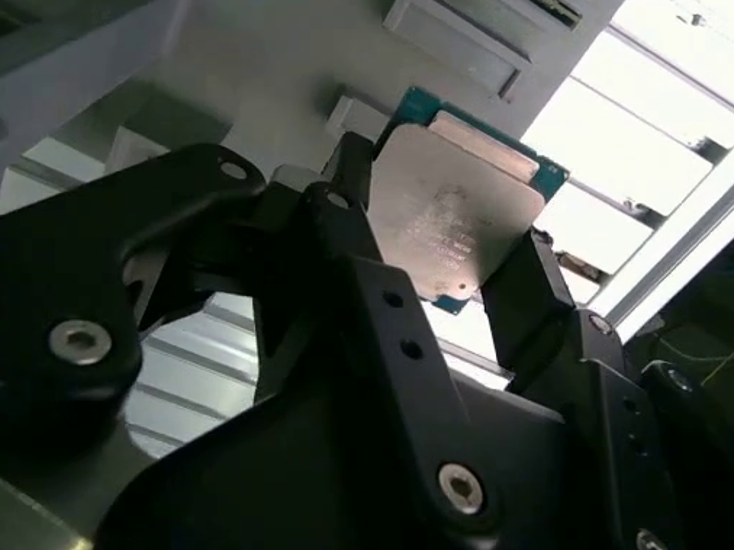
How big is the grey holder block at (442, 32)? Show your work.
Actual size ≈ 5.4 cm
Edge pixels: (394, 3), (517, 78)
Size in the image = sqrt((517 - 394)^2 + (78 - 3)^2) = 144 px
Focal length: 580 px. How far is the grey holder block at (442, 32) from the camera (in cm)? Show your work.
Depth = focal length * actual size / size in the image = 580 * 5.4 / 144 = 21.8 cm
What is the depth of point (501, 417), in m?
0.084
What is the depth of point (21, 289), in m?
0.063
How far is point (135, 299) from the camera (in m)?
0.085
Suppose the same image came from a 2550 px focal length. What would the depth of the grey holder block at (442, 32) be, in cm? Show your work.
Depth = focal length * actual size / size in the image = 2550 * 5.4 / 144 = 95.6 cm
